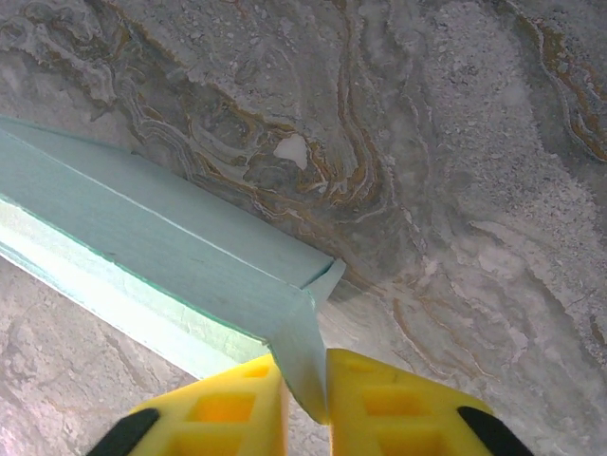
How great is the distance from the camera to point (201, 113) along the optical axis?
0.752 ft

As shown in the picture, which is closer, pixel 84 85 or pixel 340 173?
pixel 340 173

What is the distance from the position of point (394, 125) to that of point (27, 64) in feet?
0.804

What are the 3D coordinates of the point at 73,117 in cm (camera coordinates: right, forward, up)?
(-15.2, 24.1, 7.3)

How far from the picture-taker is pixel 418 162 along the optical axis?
21.1 centimetres

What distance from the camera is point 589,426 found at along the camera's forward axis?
0.649ft

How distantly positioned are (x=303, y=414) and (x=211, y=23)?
245mm

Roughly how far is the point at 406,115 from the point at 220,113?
0.366 ft

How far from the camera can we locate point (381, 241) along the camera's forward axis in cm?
21.4

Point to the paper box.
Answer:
[161, 247]

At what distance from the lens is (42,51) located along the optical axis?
0.245 m

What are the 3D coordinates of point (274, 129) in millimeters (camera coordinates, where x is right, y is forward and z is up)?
(-18, 223, 59)

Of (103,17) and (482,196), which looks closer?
(482,196)

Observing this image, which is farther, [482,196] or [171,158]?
[171,158]

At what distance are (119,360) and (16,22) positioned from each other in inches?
9.28

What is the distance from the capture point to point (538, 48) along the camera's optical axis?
0.202 metres

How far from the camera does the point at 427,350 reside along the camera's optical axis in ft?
0.689

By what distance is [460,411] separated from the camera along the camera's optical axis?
0.062 m
